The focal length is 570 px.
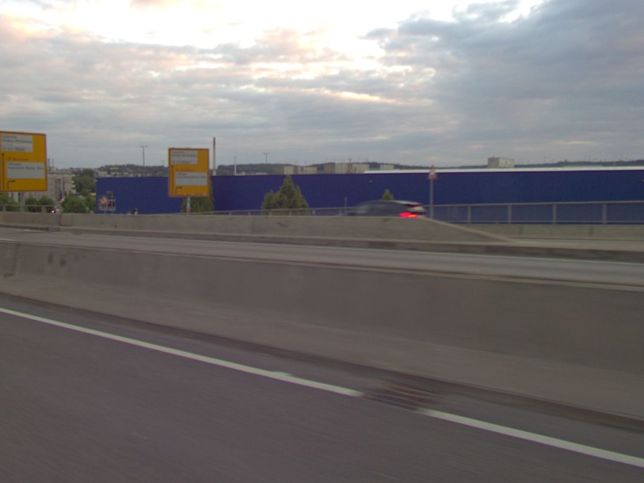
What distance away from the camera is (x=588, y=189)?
52.0m

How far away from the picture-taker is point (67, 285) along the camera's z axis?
8.77 m

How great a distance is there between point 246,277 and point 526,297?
3.05 metres

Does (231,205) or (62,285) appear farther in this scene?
(231,205)

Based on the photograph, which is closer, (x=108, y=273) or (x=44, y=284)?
(x=108, y=273)

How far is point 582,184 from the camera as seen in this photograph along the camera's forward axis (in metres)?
52.2

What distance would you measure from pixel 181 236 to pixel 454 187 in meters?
42.0

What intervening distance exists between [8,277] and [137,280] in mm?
3640

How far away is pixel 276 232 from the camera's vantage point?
60.1 feet

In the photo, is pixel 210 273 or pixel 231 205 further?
pixel 231 205

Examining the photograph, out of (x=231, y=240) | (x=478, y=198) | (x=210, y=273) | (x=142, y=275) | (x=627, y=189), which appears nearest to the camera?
(x=210, y=273)

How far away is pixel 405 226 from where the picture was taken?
1595 cm

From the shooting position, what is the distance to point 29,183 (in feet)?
105

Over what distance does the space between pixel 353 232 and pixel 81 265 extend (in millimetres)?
9407

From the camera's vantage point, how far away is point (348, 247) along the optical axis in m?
16.2

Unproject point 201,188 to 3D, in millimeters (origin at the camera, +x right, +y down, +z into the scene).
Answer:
(-9006, -3853, 41442)

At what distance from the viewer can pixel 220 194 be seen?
73.1 metres

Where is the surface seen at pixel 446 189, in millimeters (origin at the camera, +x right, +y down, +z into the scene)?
(12066, -5042, 58103)

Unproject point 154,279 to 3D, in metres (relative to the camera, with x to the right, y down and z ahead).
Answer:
(-2.30, 0.52, 7.63)

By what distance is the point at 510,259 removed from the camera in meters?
13.3

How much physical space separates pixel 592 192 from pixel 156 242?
1698 inches

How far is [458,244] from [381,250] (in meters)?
1.97

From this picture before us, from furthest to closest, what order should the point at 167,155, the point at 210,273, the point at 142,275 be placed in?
the point at 167,155 > the point at 142,275 > the point at 210,273
